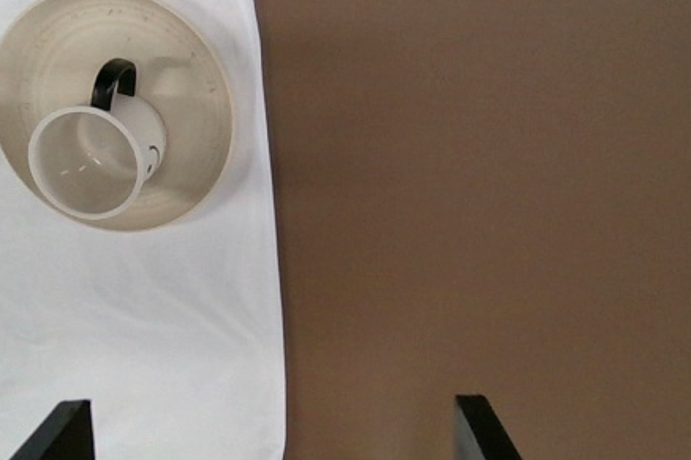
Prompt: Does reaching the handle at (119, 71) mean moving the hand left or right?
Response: left

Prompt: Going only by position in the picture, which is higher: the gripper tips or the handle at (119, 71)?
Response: the handle at (119, 71)

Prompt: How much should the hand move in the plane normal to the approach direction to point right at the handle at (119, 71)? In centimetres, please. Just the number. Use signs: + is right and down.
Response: (-15, -11)

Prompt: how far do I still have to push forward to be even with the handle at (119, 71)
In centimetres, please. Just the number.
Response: 36

